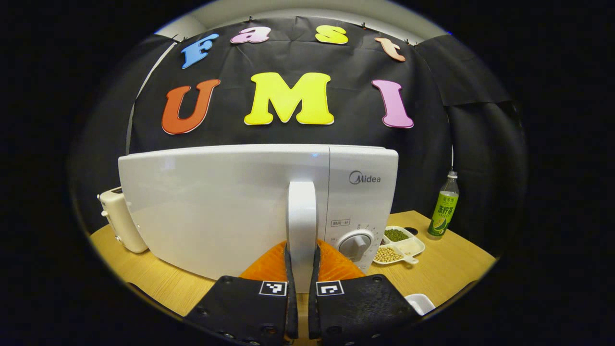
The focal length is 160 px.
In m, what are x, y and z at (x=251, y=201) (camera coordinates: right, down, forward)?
(-0.049, 0.027, 0.129)

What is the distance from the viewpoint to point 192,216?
0.129 meters

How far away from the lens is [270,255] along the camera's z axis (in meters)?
0.108

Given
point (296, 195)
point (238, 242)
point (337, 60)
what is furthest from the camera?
point (337, 60)

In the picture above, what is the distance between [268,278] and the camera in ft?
0.253

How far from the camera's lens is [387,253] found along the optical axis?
259 millimetres

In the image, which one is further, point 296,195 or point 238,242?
point 238,242

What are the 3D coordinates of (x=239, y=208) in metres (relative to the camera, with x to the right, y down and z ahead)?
(-0.062, 0.035, 0.130)

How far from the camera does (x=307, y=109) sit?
20.85 inches

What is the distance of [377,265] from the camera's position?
9.35 inches

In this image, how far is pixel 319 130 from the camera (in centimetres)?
53.7

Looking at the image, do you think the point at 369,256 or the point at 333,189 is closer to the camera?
the point at 333,189

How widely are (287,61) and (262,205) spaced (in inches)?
27.95

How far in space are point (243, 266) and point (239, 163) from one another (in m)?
0.139

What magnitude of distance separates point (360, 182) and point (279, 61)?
709 millimetres

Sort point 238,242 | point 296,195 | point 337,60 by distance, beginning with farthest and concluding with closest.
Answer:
1. point 337,60
2. point 238,242
3. point 296,195

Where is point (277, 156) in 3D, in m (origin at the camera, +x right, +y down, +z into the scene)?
(-0.023, -0.017, 0.121)

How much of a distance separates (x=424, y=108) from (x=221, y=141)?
0.943 meters

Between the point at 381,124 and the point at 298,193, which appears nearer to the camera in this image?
the point at 298,193

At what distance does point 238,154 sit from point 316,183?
7.1 cm

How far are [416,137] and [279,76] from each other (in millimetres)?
663

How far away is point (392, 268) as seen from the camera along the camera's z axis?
0.708 feet

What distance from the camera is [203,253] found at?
142 mm
